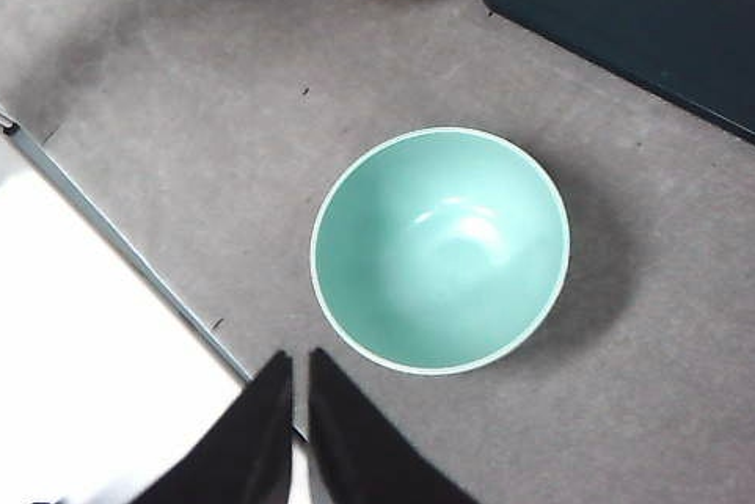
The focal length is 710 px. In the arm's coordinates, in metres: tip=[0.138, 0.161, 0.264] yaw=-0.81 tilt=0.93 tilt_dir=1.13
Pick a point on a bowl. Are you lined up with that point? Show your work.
Bowl: pixel (441, 250)
Where the gripper would land if lowered straight down: (529, 493)
Gap right in the picture ≈ -0.027 m
Gap up in the picture ≈ 0.120 m
Picture right, in the arm's axes = (cos(yaw), sin(yaw)) = (cos(-0.81), sin(-0.81)) = (0.689, -0.724)
Picture up, in the arm's axes = (-sin(yaw), cos(yaw)) = (0.724, 0.689)
Move = gap right * picture right + gap up * picture up = -0.027 * (0.689, -0.724) + 0.120 * (0.724, 0.689) = (0.068, 0.102) m
Goal = tip + move = (0.138, 0.161) + (0.068, 0.102) = (0.206, 0.263) m
Distance to move = sqrt(0.068^2 + 0.102^2) = 0.123 m
Lined up (within 0.02 m)? 0.123 >= 0.02, so no
